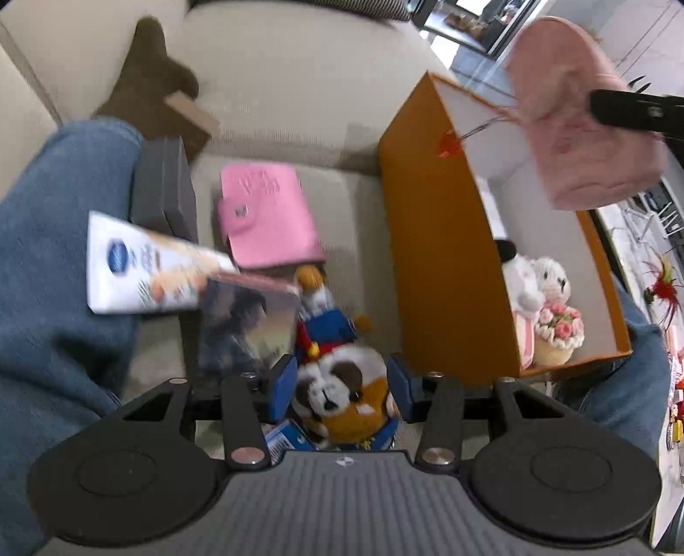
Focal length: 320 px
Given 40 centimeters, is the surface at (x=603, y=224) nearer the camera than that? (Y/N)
N.
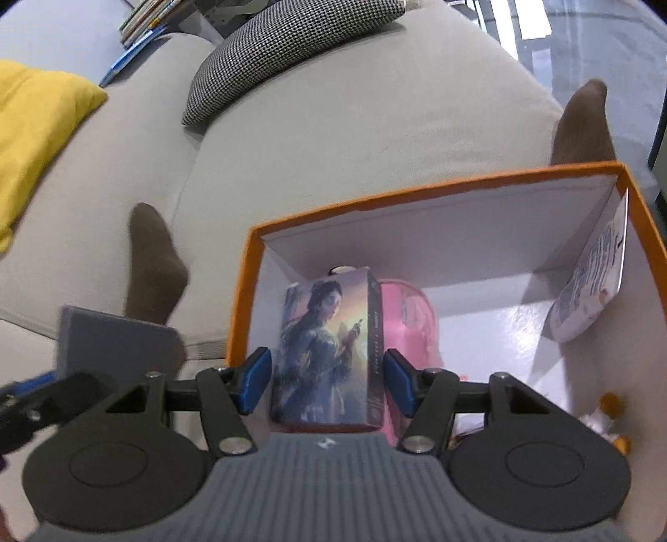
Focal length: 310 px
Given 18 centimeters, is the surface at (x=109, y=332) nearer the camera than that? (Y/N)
Y.
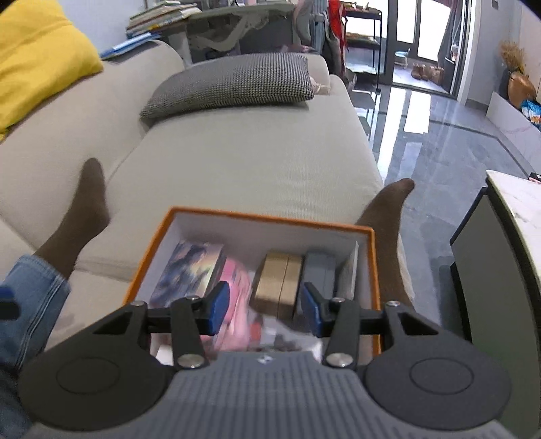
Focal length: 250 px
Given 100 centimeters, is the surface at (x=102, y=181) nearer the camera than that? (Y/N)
Y.
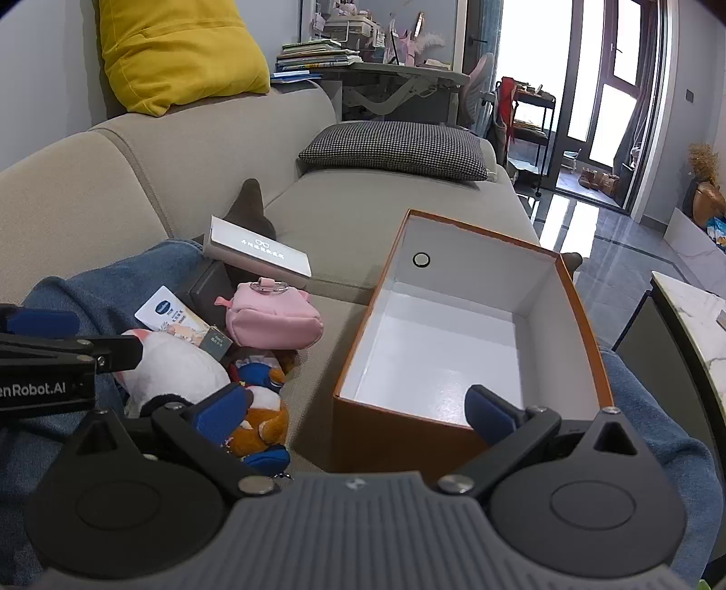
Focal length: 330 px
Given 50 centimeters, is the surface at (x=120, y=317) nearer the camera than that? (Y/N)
Y.
